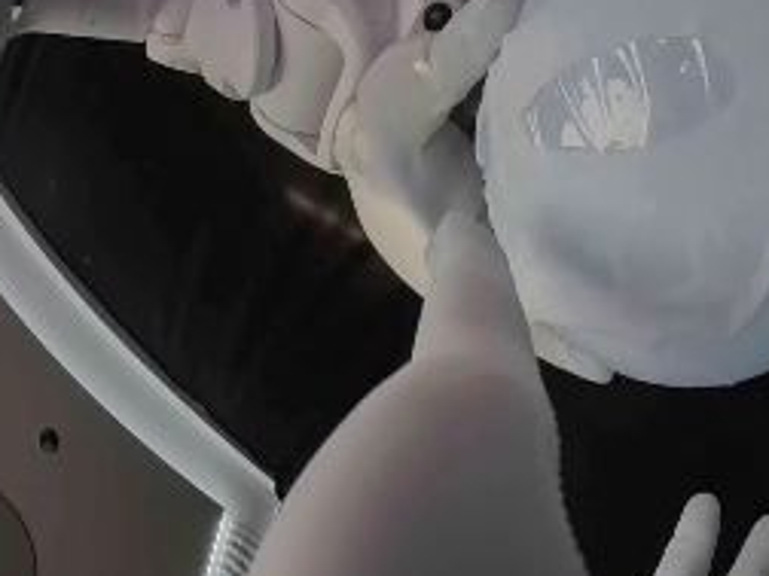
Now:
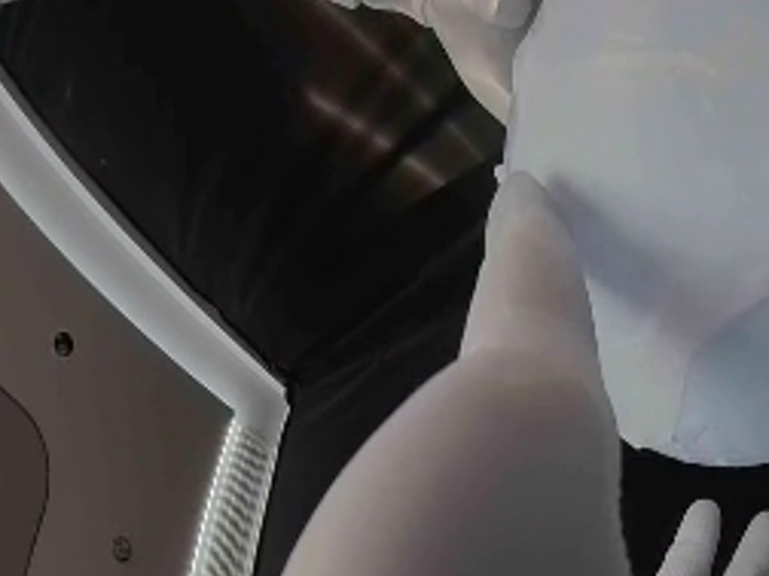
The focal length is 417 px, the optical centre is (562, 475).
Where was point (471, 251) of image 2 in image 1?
hidden
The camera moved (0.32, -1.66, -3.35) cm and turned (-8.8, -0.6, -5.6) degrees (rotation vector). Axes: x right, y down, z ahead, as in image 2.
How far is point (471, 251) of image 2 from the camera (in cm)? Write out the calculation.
Match in image 1: hidden, so can't triangulate
Depth by eye ≈ 112.9 cm
